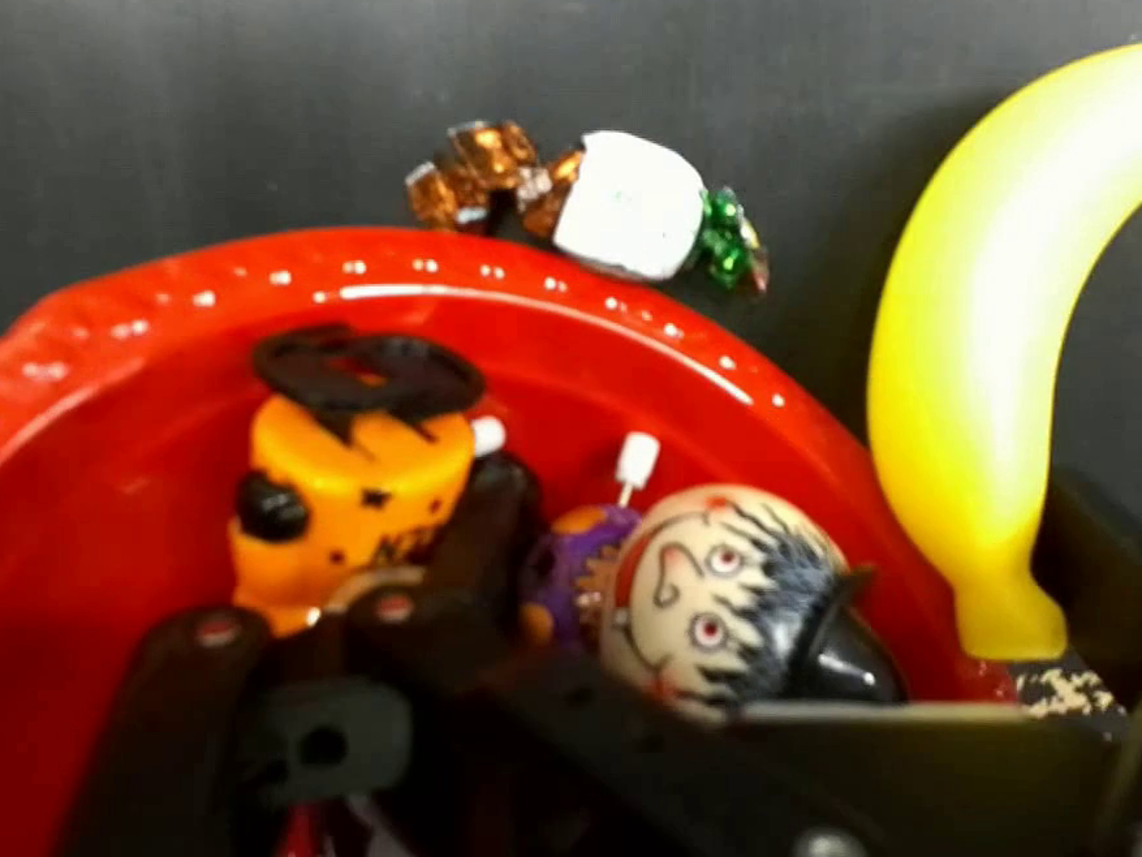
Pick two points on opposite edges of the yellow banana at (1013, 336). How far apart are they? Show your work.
Actual span ≈ 8.5 cm
Opposite edges: (941, 572), (1101, 53)
Span in pixels = √((1101 - 941)² + (572 - 53)²) = 543 px
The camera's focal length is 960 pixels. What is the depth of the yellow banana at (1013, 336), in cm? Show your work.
Distance = focal length × actual span / span in pixels = 960 × 8.5 / 543 = 15.0 cm
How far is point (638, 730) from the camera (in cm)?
8.5
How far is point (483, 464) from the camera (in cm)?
14.9
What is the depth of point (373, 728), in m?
0.111
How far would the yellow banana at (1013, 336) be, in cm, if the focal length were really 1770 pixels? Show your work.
Distance = focal length × actual span / span in pixels = 1770 × 8.5 / 543 = 27.7 cm
